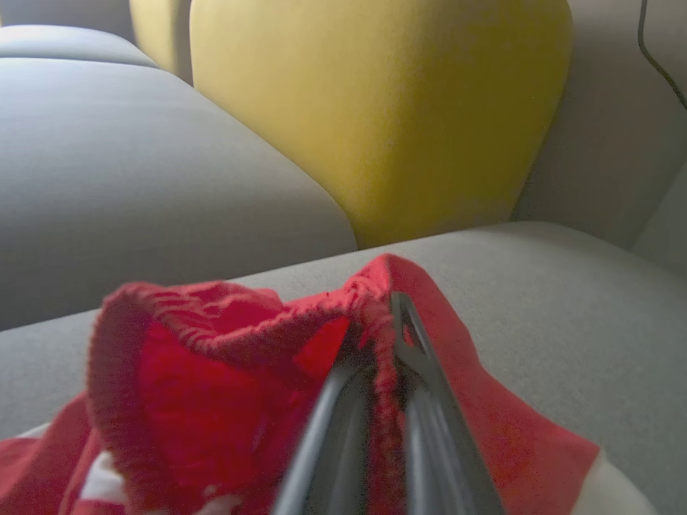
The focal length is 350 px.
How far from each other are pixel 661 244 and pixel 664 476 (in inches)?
28.13

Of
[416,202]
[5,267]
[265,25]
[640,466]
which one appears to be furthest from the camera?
[265,25]

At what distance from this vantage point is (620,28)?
0.474m

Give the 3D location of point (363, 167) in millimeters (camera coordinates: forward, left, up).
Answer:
(531, -32, 135)

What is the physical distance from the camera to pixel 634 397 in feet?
0.655

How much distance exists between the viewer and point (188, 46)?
4.245ft

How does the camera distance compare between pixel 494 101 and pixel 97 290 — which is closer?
pixel 97 290

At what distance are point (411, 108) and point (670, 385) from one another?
15.75 inches

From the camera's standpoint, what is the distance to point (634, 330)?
10.50 inches

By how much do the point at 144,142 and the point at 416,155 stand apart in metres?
0.388

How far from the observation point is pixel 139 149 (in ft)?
1.663

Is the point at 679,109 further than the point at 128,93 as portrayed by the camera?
No

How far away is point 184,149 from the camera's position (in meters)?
0.543

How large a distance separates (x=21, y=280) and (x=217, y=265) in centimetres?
17.3

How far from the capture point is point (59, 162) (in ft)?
1.436

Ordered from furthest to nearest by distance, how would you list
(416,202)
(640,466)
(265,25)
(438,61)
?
(265,25) > (416,202) > (438,61) > (640,466)

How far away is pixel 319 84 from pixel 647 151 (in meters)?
0.520

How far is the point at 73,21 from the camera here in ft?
6.520

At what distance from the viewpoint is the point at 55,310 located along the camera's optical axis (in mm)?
350

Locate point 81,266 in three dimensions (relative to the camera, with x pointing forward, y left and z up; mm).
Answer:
(364, 255, -9)

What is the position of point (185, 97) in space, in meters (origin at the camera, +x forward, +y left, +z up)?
(0.866, 0.365, 0.373)

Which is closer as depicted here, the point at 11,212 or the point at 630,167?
the point at 11,212

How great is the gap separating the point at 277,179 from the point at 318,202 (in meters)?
0.067
